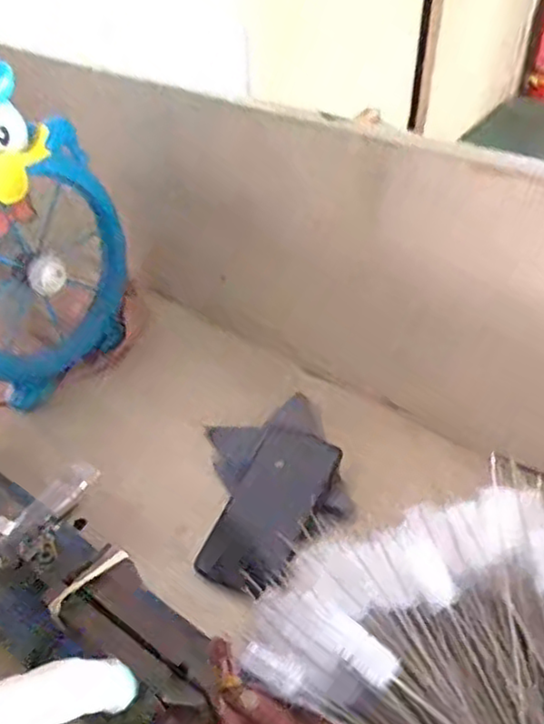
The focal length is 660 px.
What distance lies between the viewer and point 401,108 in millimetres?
2304

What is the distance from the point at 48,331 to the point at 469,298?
1.475 feet

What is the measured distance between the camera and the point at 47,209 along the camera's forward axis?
0.674 metres

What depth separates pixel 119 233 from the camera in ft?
2.564

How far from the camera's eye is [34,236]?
67.6 centimetres

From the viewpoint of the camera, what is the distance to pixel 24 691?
255 millimetres

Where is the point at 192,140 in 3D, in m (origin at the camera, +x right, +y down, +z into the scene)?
(-0.091, -0.246, 0.767)

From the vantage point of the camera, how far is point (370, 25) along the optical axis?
6.283 ft

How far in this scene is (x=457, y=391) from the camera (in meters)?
0.685

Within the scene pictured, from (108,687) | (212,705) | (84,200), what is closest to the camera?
(108,687)

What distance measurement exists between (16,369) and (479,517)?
1.760 ft

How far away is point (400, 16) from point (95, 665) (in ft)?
7.073

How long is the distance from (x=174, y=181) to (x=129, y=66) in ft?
2.374

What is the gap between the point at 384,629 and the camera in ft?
1.357

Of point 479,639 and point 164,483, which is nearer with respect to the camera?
point 479,639

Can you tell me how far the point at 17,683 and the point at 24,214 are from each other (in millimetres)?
506

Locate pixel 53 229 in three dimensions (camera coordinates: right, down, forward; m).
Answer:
(-0.231, -0.138, 0.698)

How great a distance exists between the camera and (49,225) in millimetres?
690

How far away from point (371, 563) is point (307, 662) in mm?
84

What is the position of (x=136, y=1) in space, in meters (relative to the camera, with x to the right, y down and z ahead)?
(-0.264, -0.687, 1.335)

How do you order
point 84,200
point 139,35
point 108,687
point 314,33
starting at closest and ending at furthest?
point 108,687, point 84,200, point 139,35, point 314,33

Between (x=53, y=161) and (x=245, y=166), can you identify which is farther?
(x=245, y=166)
